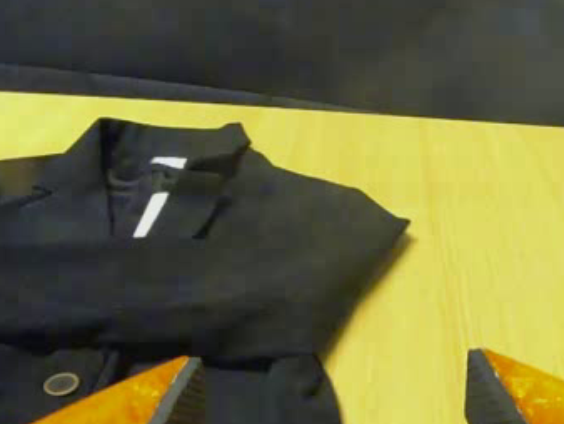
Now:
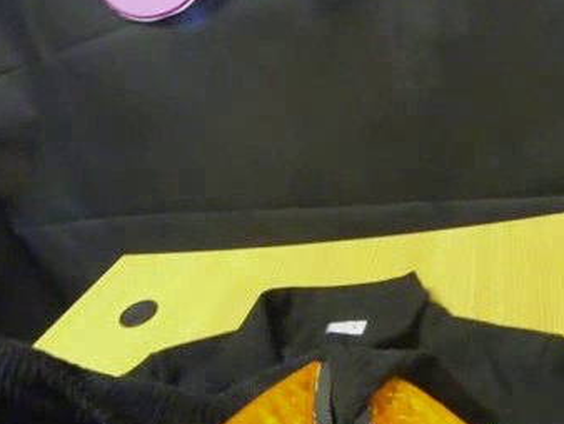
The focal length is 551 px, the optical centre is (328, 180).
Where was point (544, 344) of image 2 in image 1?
[345, 194]
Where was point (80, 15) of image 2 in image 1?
out of view
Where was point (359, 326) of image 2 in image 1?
[181, 161]
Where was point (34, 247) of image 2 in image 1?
out of view
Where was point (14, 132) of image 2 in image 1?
out of view
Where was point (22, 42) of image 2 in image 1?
out of view
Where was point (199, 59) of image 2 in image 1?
out of view
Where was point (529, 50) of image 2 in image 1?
out of view
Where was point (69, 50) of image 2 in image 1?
out of view
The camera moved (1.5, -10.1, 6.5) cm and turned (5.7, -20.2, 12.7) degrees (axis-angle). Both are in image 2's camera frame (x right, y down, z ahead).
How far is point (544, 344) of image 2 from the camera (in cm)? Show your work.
In image 1: (345, 194)
Lens distortion: too large to triangulate
Depth ≈ 36.6 cm
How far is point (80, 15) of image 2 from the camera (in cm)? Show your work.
In image 1: out of view, so can't triangulate
Depth ≈ 80.2 cm
